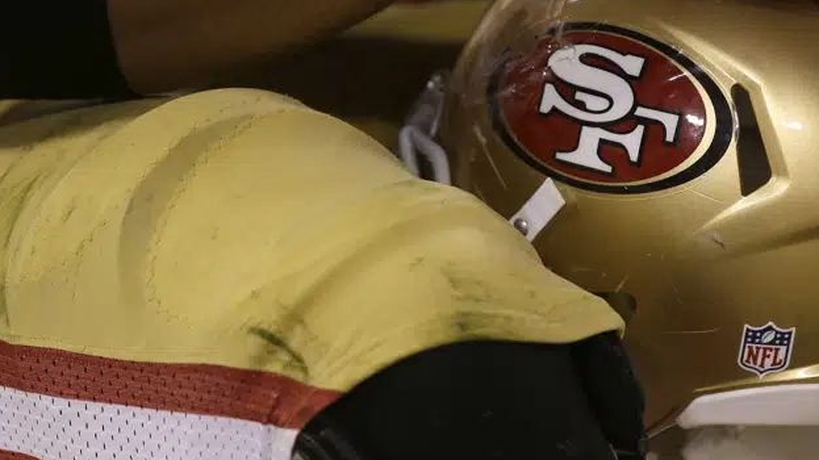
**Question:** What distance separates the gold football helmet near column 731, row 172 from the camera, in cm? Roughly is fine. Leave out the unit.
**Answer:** 76

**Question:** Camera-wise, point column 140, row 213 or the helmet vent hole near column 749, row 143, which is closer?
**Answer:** point column 140, row 213

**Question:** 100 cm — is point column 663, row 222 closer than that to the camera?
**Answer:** Yes

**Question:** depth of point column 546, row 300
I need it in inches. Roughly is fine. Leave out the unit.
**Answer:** 25

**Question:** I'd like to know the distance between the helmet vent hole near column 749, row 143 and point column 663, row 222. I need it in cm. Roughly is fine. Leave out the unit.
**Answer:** 6

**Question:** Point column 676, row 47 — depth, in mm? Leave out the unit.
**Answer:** 765

